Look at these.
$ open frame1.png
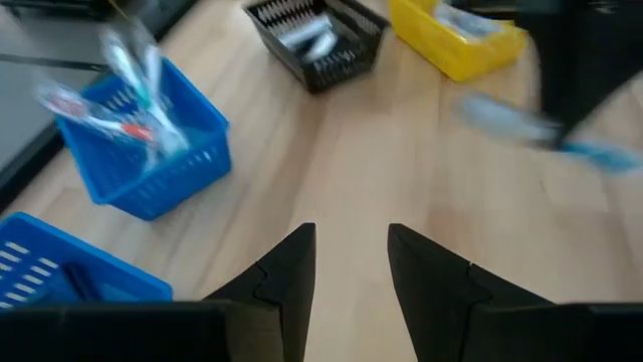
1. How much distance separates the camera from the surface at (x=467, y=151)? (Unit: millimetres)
297
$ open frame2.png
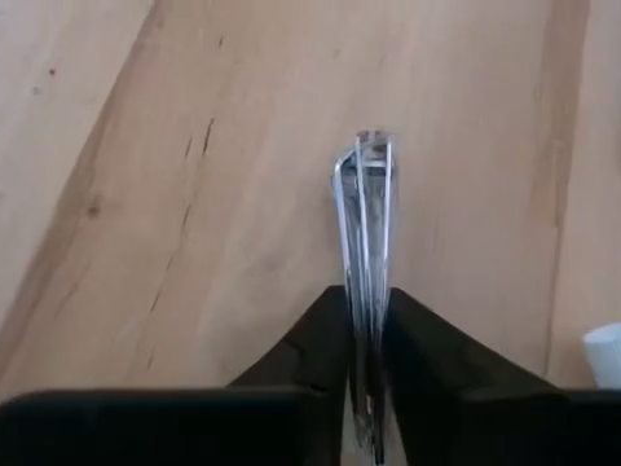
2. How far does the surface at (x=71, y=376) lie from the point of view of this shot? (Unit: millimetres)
95
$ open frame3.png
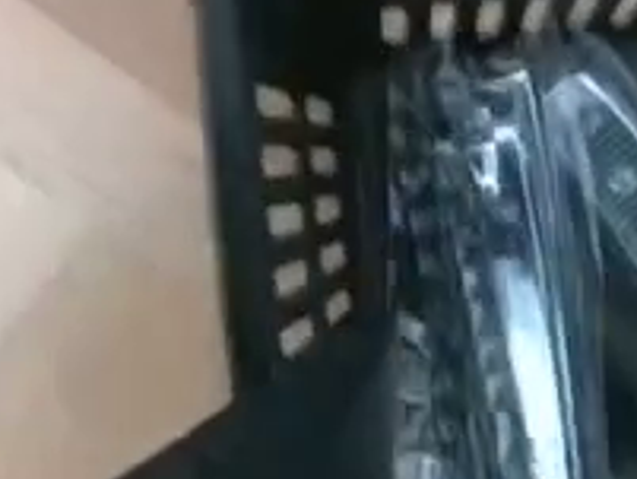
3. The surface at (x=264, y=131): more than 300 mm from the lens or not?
Nope.
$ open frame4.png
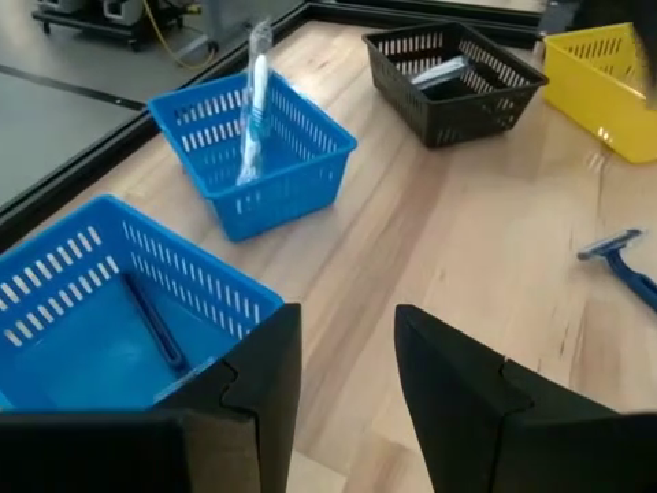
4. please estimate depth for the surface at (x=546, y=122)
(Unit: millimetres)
429
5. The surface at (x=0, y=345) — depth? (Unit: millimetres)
243
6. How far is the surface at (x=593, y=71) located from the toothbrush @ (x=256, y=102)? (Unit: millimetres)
281
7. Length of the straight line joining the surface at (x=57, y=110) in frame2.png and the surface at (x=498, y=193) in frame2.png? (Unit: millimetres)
115
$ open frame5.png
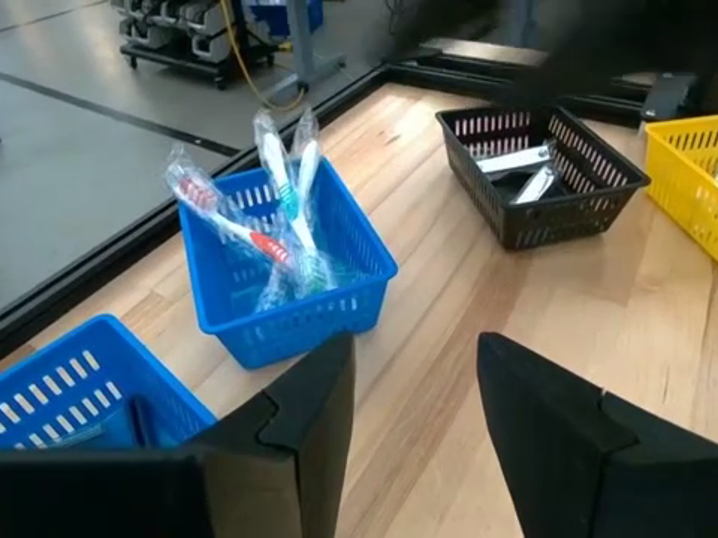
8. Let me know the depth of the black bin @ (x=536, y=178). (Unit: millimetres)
408
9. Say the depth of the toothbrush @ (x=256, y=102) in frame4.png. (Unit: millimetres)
362
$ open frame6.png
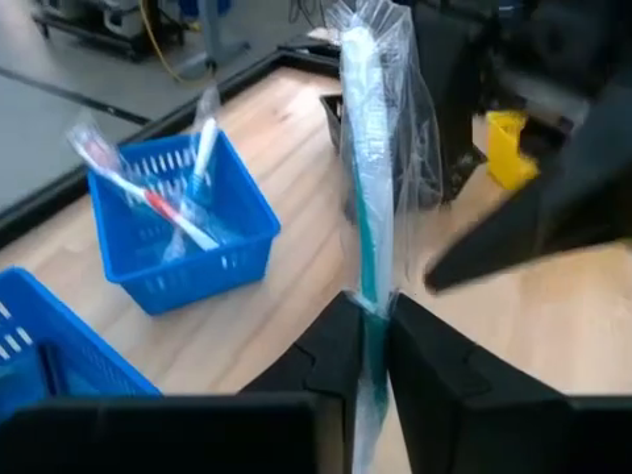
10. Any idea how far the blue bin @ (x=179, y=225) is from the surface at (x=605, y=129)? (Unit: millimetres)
281
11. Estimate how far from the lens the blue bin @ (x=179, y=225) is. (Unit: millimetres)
327
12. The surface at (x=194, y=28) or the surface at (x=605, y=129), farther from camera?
surface at (x=194, y=28)
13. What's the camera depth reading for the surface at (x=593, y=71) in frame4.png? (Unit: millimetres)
377
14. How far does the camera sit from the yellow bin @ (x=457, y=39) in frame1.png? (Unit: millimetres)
305
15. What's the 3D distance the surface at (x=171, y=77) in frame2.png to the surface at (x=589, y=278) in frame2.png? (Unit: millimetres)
120
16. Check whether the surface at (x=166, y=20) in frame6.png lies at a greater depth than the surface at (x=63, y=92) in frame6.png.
Yep.
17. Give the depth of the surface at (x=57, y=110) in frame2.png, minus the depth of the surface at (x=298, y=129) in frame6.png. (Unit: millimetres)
-395
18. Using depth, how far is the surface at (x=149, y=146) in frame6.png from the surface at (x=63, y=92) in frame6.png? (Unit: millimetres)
2624
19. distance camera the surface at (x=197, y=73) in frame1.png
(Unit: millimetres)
411
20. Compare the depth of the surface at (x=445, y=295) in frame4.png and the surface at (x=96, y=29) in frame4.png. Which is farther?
surface at (x=96, y=29) in frame4.png
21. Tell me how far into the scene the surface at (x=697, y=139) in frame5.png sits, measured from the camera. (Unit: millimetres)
393
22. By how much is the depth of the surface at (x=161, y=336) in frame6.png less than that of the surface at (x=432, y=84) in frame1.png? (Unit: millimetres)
59
